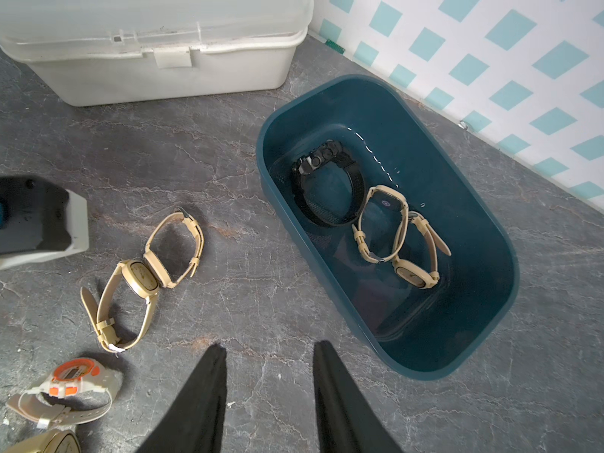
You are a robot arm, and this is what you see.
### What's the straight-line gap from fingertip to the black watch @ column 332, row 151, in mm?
203 millimetres

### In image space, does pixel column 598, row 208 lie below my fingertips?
no

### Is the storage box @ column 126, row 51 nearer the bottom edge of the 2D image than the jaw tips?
no

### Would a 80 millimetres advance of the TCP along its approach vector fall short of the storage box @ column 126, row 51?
yes

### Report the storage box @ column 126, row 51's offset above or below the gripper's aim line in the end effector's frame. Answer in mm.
up: 111 millimetres

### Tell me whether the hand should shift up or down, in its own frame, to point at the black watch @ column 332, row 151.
up

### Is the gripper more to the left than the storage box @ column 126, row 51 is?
no

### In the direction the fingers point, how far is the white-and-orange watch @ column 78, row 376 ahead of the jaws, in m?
0.060 metres

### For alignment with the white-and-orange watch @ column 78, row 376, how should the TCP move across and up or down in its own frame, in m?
left: 0.147 metres, down: 0.099 metres

